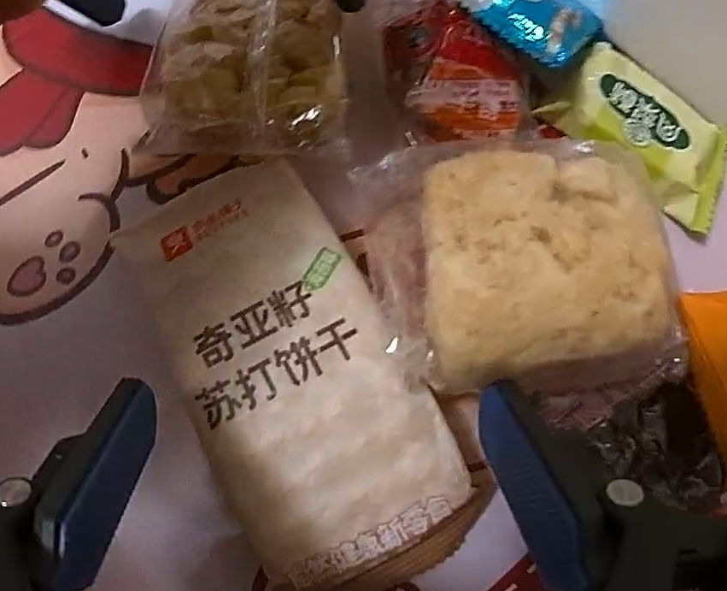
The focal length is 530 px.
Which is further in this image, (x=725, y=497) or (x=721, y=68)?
(x=721, y=68)

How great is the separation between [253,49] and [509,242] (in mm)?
90

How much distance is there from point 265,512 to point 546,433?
2.69 inches

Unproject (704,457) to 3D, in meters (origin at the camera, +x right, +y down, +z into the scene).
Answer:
(0.090, 0.044, 0.112)

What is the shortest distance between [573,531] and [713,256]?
126 mm

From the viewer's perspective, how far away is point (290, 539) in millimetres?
116

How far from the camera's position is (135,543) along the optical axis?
0.125 meters

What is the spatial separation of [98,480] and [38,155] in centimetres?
14.0

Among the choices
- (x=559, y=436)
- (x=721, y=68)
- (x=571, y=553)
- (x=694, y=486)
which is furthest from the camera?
(x=721, y=68)

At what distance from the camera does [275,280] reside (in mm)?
132

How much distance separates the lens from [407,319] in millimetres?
123

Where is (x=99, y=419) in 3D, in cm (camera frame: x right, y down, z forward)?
(-5.0, 2.5, 8.9)

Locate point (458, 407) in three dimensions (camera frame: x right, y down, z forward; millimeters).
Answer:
(25, 30, 135)

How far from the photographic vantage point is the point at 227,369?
0.126 meters

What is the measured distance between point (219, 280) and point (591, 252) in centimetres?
9.5

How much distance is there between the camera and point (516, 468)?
3.67 inches

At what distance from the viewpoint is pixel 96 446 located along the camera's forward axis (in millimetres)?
82

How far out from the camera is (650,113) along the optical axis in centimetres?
14.7

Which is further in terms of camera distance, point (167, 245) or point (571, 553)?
point (167, 245)

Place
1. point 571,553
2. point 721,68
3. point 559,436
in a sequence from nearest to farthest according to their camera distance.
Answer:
point 571,553 → point 559,436 → point 721,68

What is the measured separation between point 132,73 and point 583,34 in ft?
0.534

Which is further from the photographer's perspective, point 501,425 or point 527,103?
point 527,103

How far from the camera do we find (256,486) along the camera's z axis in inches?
4.69
